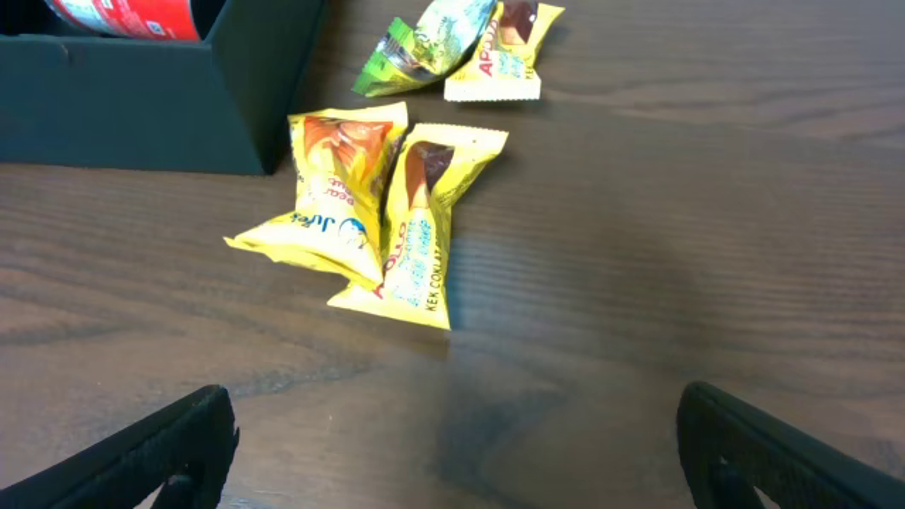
Starting your eye at the green packet at (x=416, y=55) in the image and moving it to the can at (x=156, y=20), does your gaze move left or right? Answer in JSON. -> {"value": "left"}
Seen from the reverse side of a transparent slide of this photo, which side of the green packet at (x=416, y=55) is the can at (x=156, y=20) on: left or right? Answer in JSON. -> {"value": "right"}
Which edge of the yellow packet at (x=321, y=238), right or left as the camera sees it, should a person grab to hold it at the end nearest the gripper? Answer in JSON. -> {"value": "right"}
